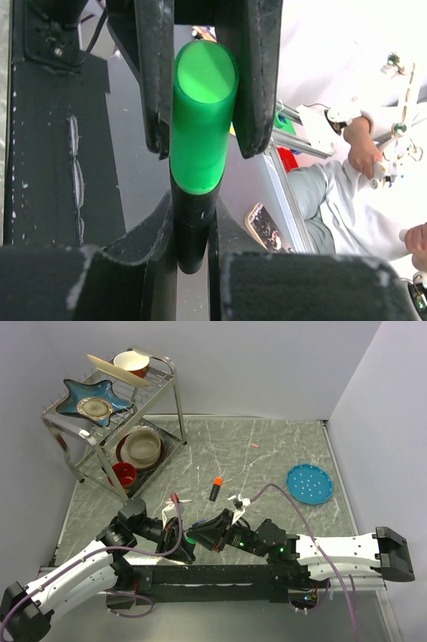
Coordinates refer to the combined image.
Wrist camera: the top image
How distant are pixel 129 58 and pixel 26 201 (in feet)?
0.846

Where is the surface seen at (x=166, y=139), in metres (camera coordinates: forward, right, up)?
(0.058, -0.009, 0.004)

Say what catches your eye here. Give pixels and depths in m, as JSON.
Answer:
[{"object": "black marker", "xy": [189, 245], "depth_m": 0.108}]

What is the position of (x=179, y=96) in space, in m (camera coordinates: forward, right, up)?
(0.060, -0.007, 0.013)

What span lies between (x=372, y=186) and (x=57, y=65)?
903mm

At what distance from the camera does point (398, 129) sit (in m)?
0.942

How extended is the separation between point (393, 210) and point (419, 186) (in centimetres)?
10.8

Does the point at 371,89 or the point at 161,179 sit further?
the point at 371,89

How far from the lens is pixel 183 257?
114 mm

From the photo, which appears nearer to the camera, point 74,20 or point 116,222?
point 116,222

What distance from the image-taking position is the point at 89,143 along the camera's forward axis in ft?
1.182

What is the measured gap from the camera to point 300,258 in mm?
33

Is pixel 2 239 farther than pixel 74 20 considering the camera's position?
No

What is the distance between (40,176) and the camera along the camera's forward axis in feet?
0.996

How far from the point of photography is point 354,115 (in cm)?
91.4

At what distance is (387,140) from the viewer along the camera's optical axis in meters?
0.961

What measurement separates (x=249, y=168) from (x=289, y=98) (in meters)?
1.017

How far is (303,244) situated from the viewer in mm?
633
